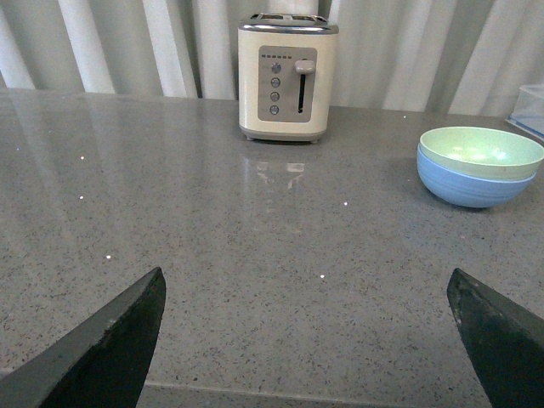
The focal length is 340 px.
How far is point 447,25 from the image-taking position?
0.679 metres

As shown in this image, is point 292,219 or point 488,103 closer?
point 292,219

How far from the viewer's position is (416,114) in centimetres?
76.3

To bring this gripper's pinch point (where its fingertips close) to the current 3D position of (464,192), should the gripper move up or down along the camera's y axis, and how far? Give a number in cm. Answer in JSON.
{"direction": "up", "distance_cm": 4.0}

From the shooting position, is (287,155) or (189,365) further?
(287,155)

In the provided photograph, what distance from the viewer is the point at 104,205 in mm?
399

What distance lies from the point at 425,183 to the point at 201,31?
0.566m

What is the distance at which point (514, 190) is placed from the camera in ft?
1.233

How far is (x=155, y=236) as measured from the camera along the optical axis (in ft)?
1.151

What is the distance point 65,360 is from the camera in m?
0.064

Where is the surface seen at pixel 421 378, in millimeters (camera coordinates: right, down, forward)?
(102, 116, 230)

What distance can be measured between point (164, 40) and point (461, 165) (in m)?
0.649

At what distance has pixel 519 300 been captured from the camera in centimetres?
29.5

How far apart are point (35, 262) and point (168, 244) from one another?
4.75 inches

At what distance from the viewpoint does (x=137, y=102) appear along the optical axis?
76.3cm

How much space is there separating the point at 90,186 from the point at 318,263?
31.0 centimetres

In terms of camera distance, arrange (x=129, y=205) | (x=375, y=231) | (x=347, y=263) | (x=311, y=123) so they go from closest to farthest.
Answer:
1. (x=347, y=263)
2. (x=375, y=231)
3. (x=129, y=205)
4. (x=311, y=123)

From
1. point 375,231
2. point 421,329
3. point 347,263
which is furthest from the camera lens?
point 375,231

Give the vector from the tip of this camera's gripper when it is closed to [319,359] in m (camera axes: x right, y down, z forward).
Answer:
(0.025, 0.086, 0.138)

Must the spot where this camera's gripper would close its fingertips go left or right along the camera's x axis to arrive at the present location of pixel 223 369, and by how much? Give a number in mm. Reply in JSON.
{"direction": "left", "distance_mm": 42}

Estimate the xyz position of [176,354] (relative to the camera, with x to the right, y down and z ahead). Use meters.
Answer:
(-0.067, 0.103, 0.239)

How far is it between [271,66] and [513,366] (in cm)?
48.7

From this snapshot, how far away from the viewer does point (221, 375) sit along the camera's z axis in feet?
0.747

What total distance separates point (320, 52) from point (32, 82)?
0.725m

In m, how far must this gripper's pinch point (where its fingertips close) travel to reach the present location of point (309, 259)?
0.232

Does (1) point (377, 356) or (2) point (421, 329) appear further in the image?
(2) point (421, 329)

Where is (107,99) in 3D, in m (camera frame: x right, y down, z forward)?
(-0.381, -0.255, 0.781)
